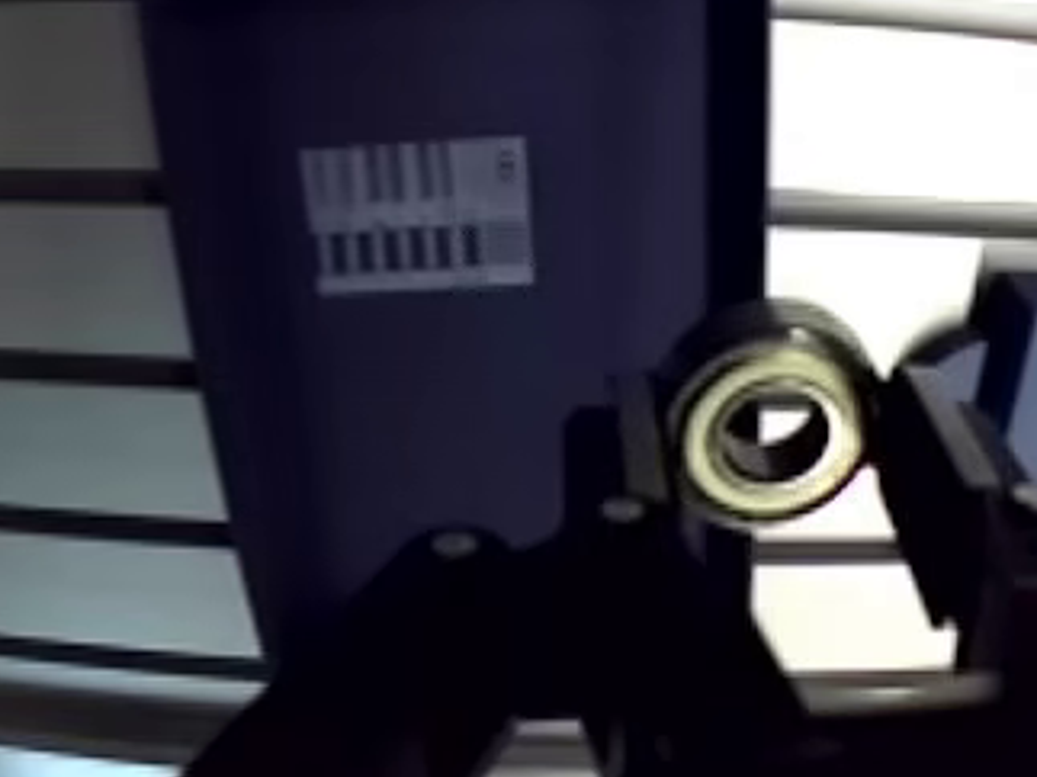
Query: Tell me how long the barcode label @ <412, 203> is, end to end. [centimeters] Tell me briefly.
Result: Along its longest axis, the barcode label @ <412, 203> measures 5.0 centimeters.
